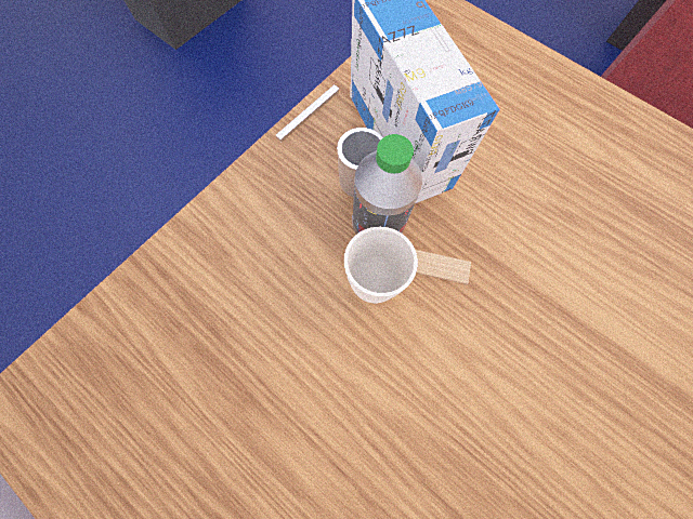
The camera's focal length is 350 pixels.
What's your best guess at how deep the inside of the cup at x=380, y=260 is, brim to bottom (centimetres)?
6.3

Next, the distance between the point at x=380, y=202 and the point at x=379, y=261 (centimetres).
10.2

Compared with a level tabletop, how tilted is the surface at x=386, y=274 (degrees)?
0

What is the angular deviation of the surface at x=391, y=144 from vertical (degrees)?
90

